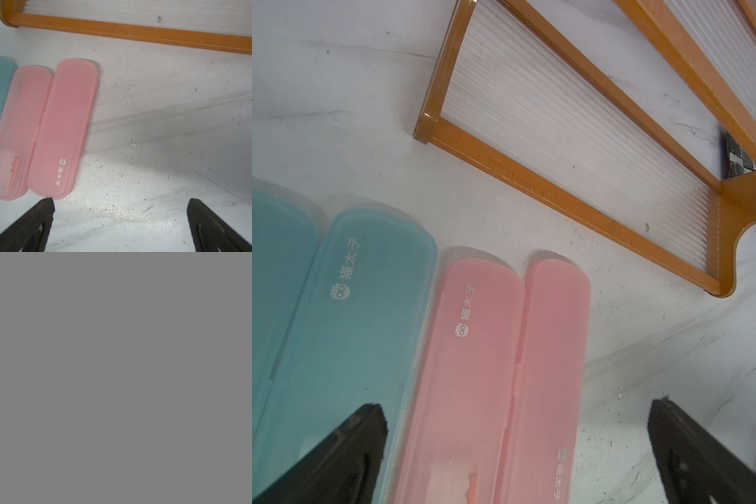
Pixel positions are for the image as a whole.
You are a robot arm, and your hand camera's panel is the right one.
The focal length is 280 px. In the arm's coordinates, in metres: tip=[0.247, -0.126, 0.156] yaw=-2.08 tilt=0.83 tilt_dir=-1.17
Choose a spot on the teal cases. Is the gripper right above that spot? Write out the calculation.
Teal cases: at (266, 327)
Spot straight below the gripper: (407, 355)
Error right in the image ≈ -0.078 m
Error up in the image ≈ 0.021 m
Image right, in the arm's axes = (cos(yaw), sin(yaw)) = (cos(-2.08), sin(-2.08)) = (-0.487, -0.873)
Image up, in the arm's axes = (-sin(yaw), cos(yaw)) = (0.873, -0.487)
Move = error right × image right + error up × image up = -0.078 × (-0.487, -0.873) + 0.021 × (0.873, -0.487) = (0.056, 0.058) m
Target = tip + move = (0.247, -0.126) + (0.056, 0.058) = (0.303, -0.068) m
Length of the move = √(0.056² + 0.058²) = 0.081 m
Lined up (within 0.02 m)? 0.081 ≥ 0.02, so no
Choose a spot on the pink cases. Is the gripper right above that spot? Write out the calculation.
Pink cases: at (485, 348)
Spot straight below the gripper: (407, 355)
Error right in the image ≈ 0.061 m
Error up in the image ≈ -0.001 m
Image right, in the arm's axes = (cos(yaw), sin(yaw)) = (cos(-2.08), sin(-2.08)) = (-0.487, -0.873)
Image up, in the arm's axes = (-sin(yaw), cos(yaw)) = (0.873, -0.487)
Move = error right × image right + error up × image up = 0.061 × (-0.487, -0.873) + (-0.001) × (0.873, -0.487) = (-0.031, -0.053) m
Target = tip + move = (0.247, -0.126) + (-0.031, -0.053) = (0.216, -0.179) m
Length of the move = √((-0.031)² + (-0.053)²) = 0.061 m
Lined up (within 0.02 m)? 0.061 ≥ 0.02, so no
